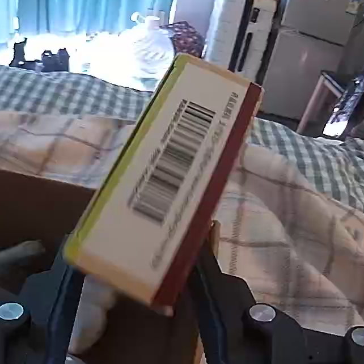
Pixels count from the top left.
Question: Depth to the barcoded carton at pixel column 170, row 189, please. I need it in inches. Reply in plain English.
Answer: From where the picture was taken, the barcoded carton at pixel column 170, row 189 is about 3.3 in away.

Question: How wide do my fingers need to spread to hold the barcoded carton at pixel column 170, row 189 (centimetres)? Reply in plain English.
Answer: To grasp the barcoded carton at pixel column 170, row 189, the gripper must open about 2.8 cm.

